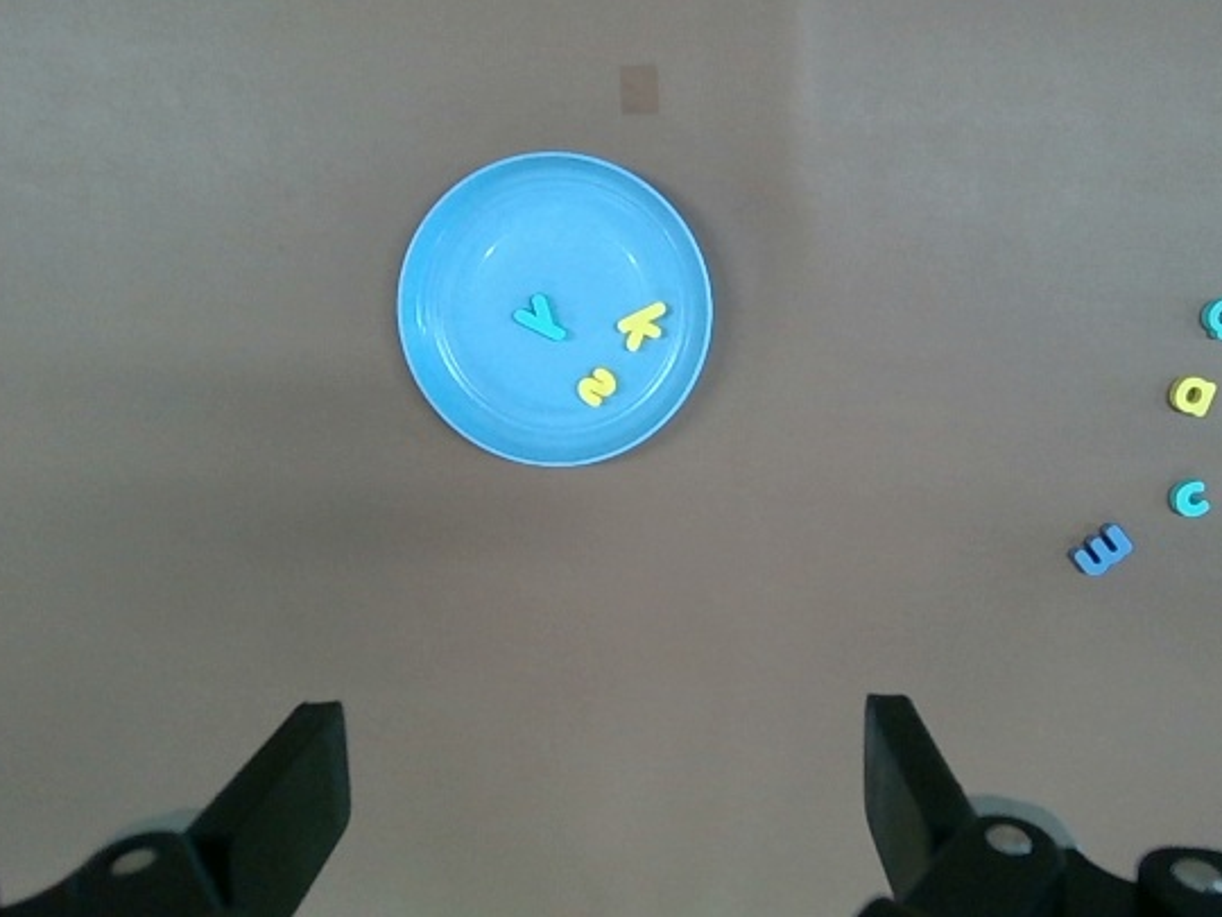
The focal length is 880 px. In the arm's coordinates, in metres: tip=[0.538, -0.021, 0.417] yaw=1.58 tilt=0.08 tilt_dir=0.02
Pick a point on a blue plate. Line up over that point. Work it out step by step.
Blue plate: at (555, 300)
Where the gripper would land: (649, 370)
Offset right in the picture ≈ -0.060 m
Offset up in the picture ≈ 0.047 m
Picture right, in the arm's axes = (cos(yaw), sin(yaw)) = (cos(1.58), sin(1.58)) = (-0.009, 1.000)
Picture up, in the arm's axes = (-sin(yaw), cos(yaw)) = (-1.000, -0.009)
Move = offset right · picture right + offset up · picture up = -0.060 · (-0.009, 1.000) + 0.047 · (-1.000, -0.009) = (-0.046, -0.060) m
New position = tip + move = (0.538, -0.021) + (-0.046, -0.060) = (0.492, -0.081) m
Distance to move = √((-0.046)² + (-0.060)²) = 0.076 m
Lined up to begin with (within 0.02 m)? 0.076 ≥ 0.02, so no
